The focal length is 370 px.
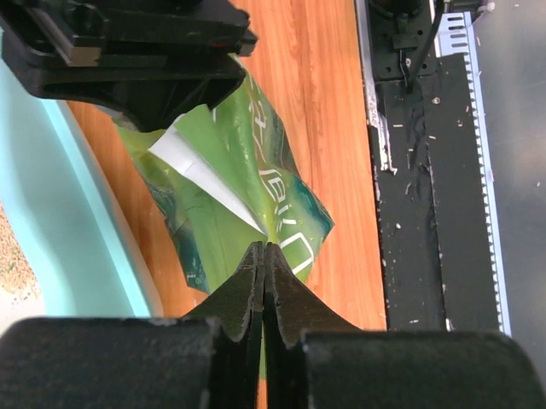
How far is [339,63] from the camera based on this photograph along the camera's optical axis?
0.436m

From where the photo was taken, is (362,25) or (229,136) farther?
(362,25)

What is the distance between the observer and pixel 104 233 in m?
0.327

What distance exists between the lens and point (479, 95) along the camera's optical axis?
42.1 centimetres

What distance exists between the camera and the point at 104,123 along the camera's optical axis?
0.440m

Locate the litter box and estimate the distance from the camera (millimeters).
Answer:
[78,213], 314 millimeters

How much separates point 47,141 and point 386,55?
36.4 centimetres

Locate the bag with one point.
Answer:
(241, 183)

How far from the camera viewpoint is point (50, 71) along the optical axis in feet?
0.377

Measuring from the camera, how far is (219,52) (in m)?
0.165

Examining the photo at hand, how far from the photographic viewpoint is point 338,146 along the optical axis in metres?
0.427

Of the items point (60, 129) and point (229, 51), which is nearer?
point (229, 51)

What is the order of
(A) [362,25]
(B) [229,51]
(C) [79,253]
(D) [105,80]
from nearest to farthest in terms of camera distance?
(D) [105,80]
(B) [229,51]
(C) [79,253]
(A) [362,25]

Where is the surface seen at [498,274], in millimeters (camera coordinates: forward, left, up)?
(404, -247, -77)

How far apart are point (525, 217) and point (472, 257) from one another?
0.075 metres

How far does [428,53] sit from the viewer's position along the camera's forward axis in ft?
1.389

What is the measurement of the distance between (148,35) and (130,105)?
0.043 m

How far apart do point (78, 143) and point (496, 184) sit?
0.438 metres

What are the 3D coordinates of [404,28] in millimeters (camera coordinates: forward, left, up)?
(423, -150, 201)
